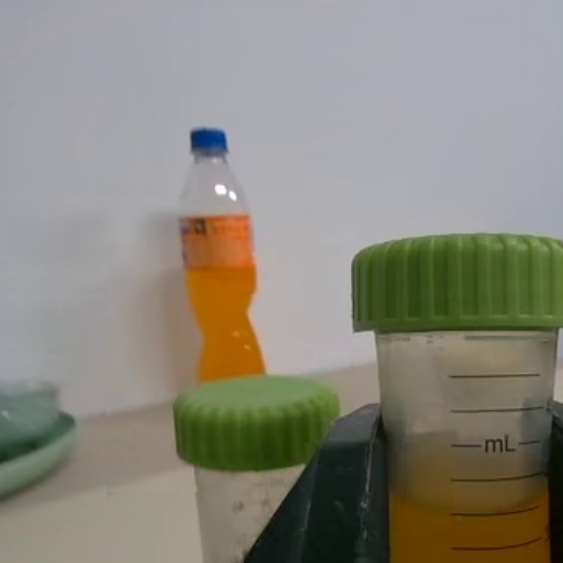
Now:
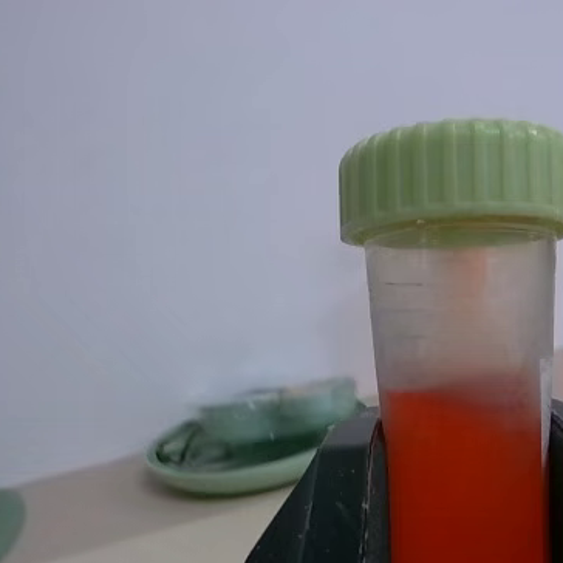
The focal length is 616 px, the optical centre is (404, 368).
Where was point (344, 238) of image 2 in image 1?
moved
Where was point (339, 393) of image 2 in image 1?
[25, 404]
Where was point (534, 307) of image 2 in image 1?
moved
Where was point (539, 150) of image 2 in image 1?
moved
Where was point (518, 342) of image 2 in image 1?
moved
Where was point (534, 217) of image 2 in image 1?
moved
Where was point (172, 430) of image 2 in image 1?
out of view
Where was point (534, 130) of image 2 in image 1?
moved
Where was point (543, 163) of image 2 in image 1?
moved
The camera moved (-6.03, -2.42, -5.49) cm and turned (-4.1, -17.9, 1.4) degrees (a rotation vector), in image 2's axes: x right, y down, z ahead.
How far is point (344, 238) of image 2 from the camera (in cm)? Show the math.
Match in image 1: it moved, so can't triangulate
Depth by eye ≈ 8.3 cm
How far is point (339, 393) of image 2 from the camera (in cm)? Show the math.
Match in image 1: (25, 404)
Lens distortion: too large to triangulate
Depth by eye ≈ 51.8 cm
